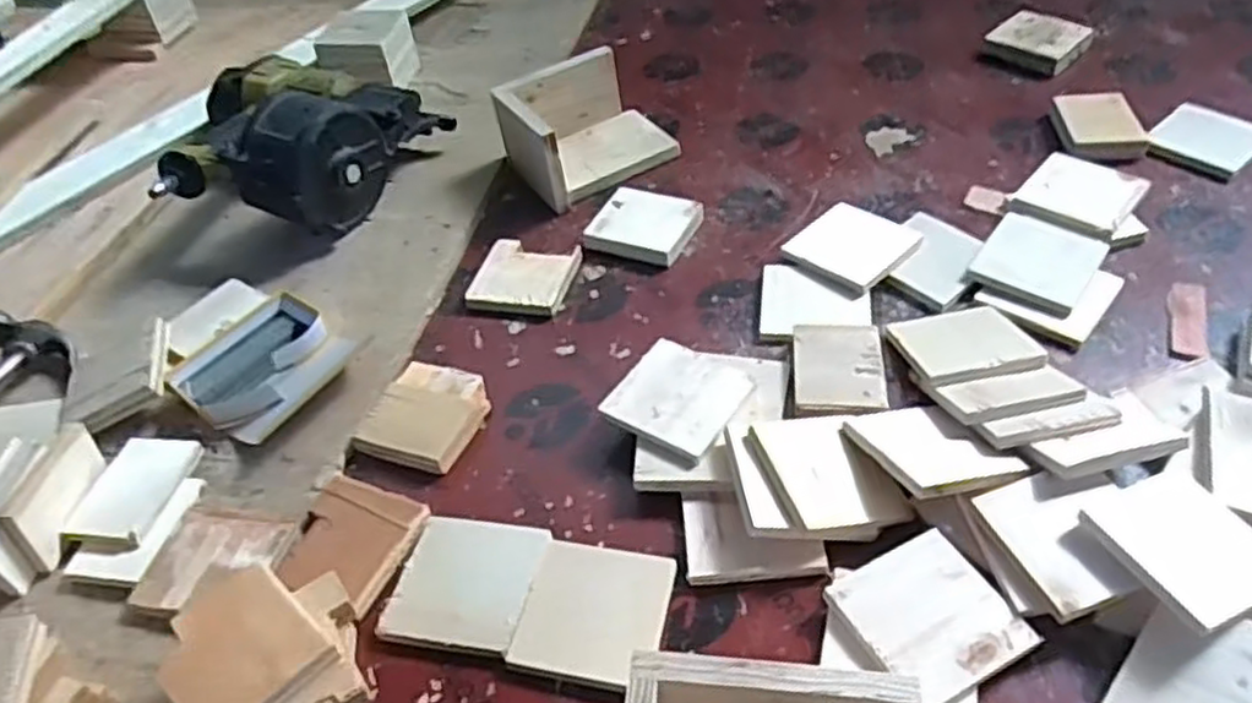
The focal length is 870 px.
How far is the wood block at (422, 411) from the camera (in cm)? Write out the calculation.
Edge pixels: (462, 370), (393, 463)
Actual span ≈ 9.3 cm
Span in the image = √((462 − 393)² + (463 − 370)²) = 116 px
Depth = focal length × actual span / span in the image = 870 × 9.3 / 116 = 69.8 cm
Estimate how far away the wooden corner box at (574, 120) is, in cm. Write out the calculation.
Edge pixels: (519, 175), (644, 115)
Actual span ≈ 14.6 cm
Span in the image = √((644 − 519)² + (175 − 115)²) = 139 px
Depth = focal length × actual span / span in the image = 870 × 14.6 / 139 = 91.4 cm
